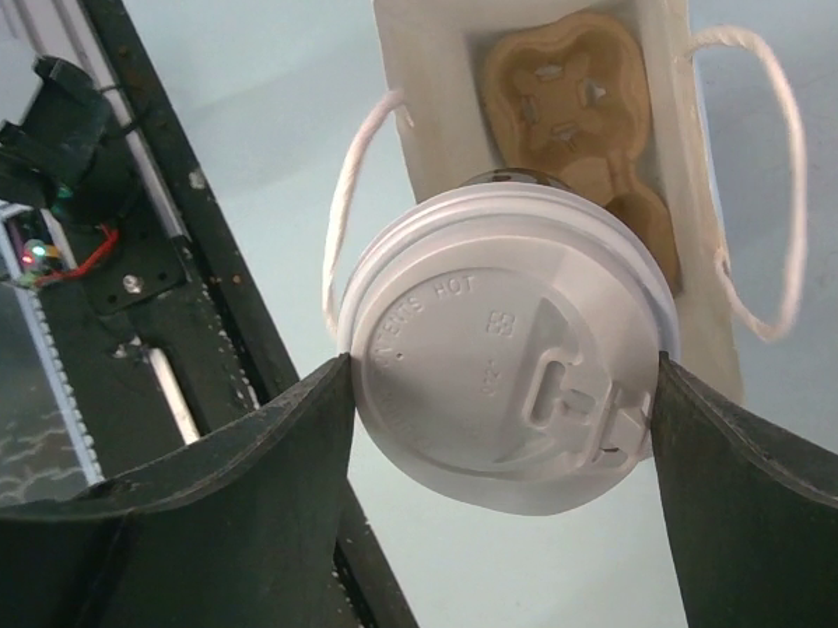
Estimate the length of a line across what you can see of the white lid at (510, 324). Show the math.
True size ~ 8.2 cm
Edges: (459, 500), (551, 189)
Size in pixels = sqrt((551 - 459)**2 + (500 - 189)**2) = 324 px
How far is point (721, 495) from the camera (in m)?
0.099
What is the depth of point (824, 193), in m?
0.564
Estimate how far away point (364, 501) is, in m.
0.453
